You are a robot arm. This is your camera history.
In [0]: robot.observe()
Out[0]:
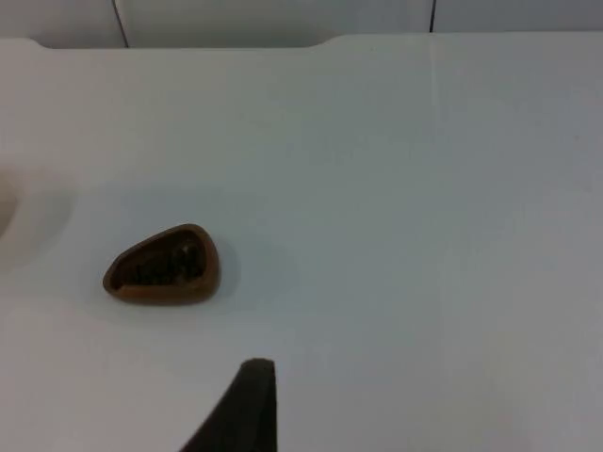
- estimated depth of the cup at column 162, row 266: 19.0 in
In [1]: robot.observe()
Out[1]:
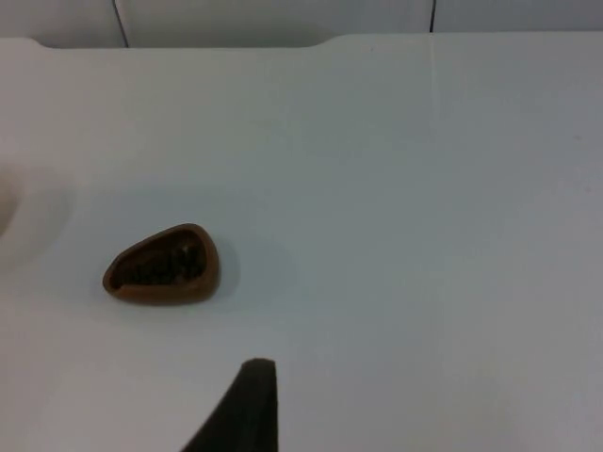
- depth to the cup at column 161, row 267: 19.0 in
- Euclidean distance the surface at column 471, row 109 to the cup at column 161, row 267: 14.5 in
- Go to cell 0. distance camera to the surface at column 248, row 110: 25.3 in
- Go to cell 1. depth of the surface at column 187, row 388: 16.8 in
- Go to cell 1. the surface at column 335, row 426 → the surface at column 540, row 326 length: 6.9 in
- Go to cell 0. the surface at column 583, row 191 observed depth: 21.0 in
